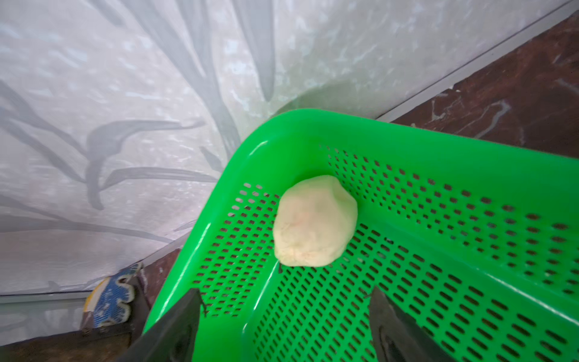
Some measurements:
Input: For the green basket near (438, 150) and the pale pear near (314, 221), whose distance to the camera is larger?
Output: The pale pear
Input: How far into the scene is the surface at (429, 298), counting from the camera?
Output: 148 mm
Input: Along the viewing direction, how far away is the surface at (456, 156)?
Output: 94 mm
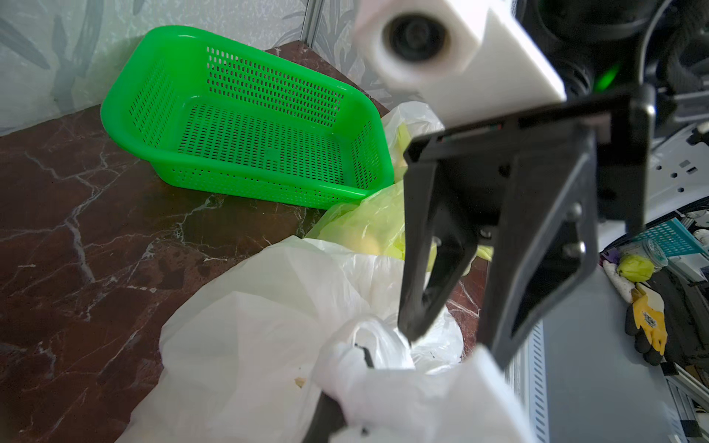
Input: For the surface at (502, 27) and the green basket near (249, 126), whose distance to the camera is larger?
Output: The green basket near (249, 126)
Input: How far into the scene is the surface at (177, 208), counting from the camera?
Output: 344 mm
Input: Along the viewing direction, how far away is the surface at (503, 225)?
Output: 90 mm
